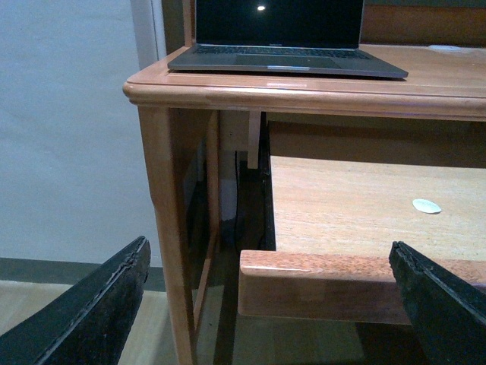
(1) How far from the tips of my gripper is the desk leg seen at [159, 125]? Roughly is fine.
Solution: Approximately 29 cm.
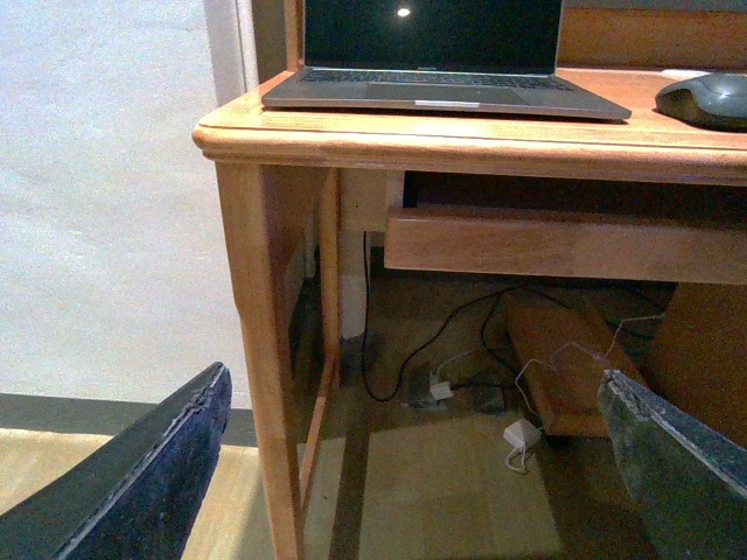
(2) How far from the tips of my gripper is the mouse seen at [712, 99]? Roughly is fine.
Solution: Approximately 40 cm.
